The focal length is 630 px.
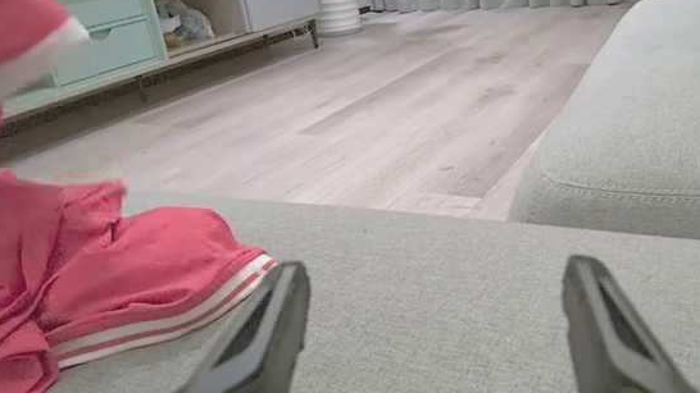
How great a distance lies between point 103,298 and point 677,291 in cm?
28.9

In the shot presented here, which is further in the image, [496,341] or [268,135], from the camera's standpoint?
[268,135]

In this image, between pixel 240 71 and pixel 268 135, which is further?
pixel 240 71

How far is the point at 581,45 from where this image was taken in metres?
2.498

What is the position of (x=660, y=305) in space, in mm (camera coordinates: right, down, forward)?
(151, 53, 290)

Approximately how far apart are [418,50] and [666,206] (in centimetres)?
239.7

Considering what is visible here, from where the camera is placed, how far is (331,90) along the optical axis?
7.872 feet

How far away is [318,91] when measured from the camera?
2385 mm

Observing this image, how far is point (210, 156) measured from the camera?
1.861m

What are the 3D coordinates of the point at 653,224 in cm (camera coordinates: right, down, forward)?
(26.2, 2.4, 51.9)

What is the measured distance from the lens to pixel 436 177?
4.819ft

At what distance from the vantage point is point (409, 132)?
5.924 feet

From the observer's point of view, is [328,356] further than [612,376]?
Yes

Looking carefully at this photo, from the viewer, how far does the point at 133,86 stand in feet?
9.308

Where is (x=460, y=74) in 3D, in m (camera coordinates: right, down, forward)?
(0.410, -0.448, 2.322)

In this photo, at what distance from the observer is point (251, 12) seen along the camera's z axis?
9.130 feet

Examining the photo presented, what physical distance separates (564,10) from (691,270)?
10.756 feet

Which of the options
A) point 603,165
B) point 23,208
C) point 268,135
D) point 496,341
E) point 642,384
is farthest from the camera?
point 268,135

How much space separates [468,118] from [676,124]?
1.279 m

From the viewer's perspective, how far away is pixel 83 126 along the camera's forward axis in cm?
238.3

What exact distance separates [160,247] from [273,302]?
26.3cm

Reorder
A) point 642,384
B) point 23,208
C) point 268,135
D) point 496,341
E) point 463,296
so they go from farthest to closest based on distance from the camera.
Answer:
1. point 268,135
2. point 23,208
3. point 463,296
4. point 496,341
5. point 642,384

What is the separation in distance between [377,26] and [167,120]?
5.330 ft
